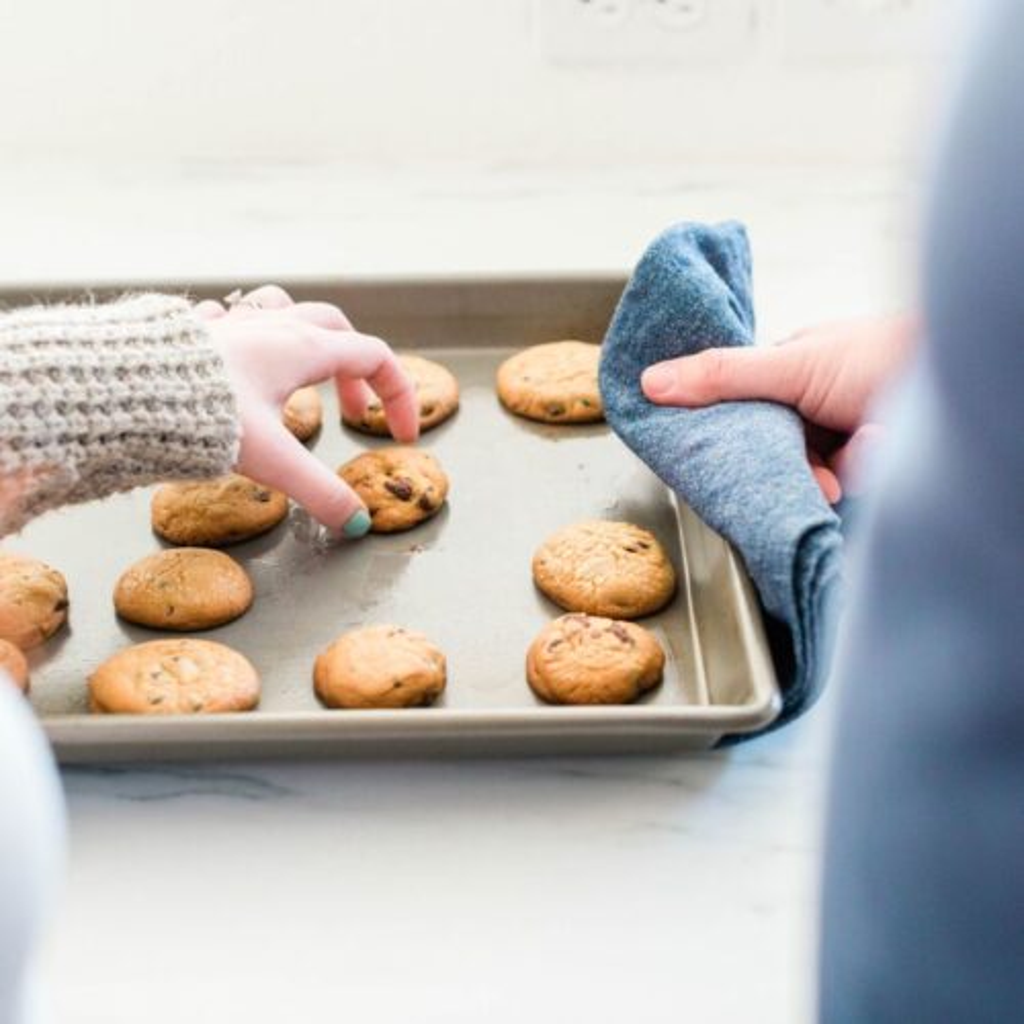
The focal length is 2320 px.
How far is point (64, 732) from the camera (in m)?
0.89
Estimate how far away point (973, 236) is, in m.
0.56
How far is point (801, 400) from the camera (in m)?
1.02
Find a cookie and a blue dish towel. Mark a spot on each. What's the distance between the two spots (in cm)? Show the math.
Cookie: pixel (175, 680), depth: about 94.5 cm
Blue dish towel: pixel (728, 441), depth: about 99.5 cm
Gap across the image: about 25.0 cm
Depth gap = 99.5 - 94.5 = 5.0 cm
Straight-line distance = sqrt(gap across the image^2 + depth gap^2) = sqrt(25.0^2 + 5.0^2) = 25.5 cm
